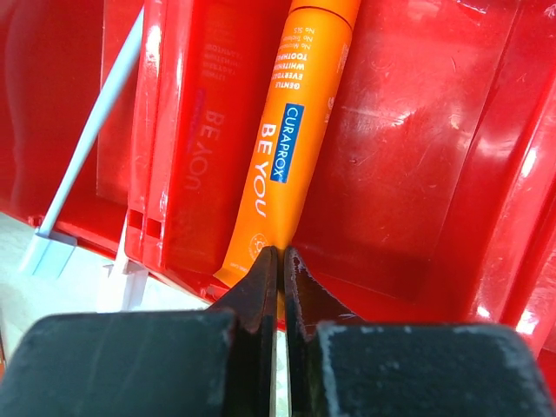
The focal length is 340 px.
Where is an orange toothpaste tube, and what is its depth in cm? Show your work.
Position in the image: (314, 48)
Opposite edges: (258, 132), (319, 150)
Size in the image = √((319 − 258)² + (150 − 132)²) = 64 px
Real size ≈ 2.7 cm
Distance from the camera = focal length × real size ÷ size in the image = 340 × 2.7 ÷ 64 = 14.3 cm
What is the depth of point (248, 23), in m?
0.131
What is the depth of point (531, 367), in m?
0.031
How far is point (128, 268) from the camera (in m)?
0.177
